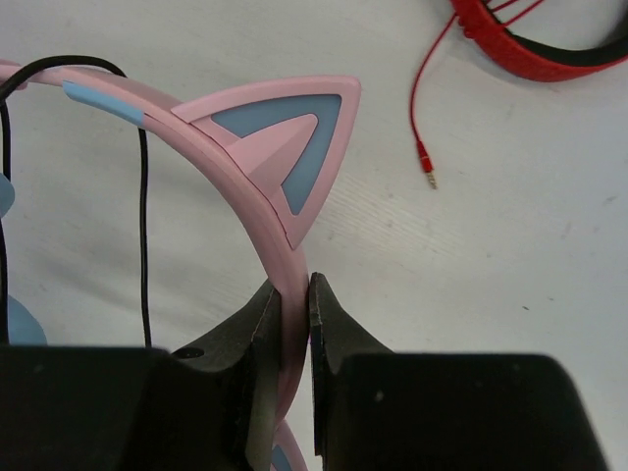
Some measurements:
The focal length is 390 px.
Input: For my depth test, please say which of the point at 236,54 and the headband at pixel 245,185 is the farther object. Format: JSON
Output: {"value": "point at 236,54"}
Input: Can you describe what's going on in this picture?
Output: A black gripper is closed around the pink band of a headset with a pink and blue cat ear on it. Below is a pale, slightly marked surface. A red band with a red cable ending in a metal plug lies near the top right.
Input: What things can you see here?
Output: I can see a pink cat-ear headset, a black cable, a red band with a red cable and plug, and black gripper fingers over a pale surface.
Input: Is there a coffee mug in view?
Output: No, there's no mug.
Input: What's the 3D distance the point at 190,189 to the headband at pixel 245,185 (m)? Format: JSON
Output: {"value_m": 0.196}
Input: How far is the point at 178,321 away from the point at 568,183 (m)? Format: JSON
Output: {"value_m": 0.324}
